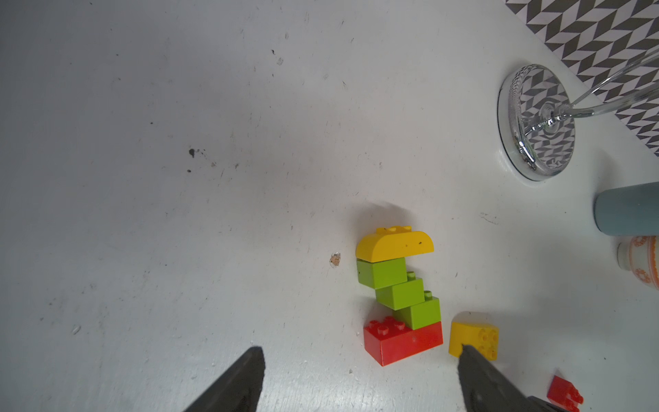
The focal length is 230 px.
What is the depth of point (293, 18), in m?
0.211
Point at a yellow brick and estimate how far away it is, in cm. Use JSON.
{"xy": [479, 335], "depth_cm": 24.8}
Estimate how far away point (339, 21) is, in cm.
23.0
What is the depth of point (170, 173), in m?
0.164
